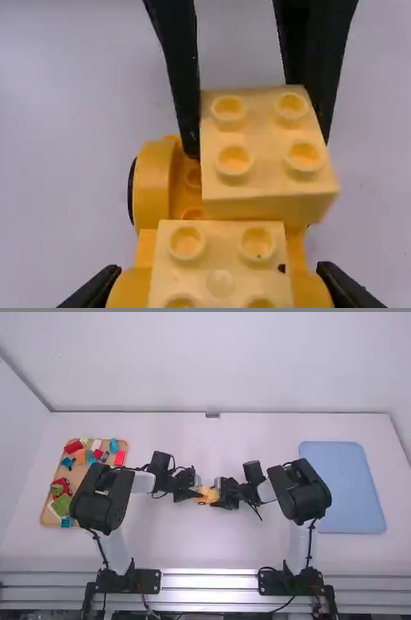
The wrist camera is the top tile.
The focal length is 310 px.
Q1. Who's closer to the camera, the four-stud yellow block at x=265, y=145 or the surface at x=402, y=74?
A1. The four-stud yellow block at x=265, y=145

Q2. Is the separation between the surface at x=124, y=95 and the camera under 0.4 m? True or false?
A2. True

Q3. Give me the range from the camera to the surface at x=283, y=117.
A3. 8.3 cm

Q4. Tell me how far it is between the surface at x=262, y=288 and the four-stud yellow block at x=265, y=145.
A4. 3.5 cm

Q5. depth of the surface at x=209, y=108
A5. 8.8 cm

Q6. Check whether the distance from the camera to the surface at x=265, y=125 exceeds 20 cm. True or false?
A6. False

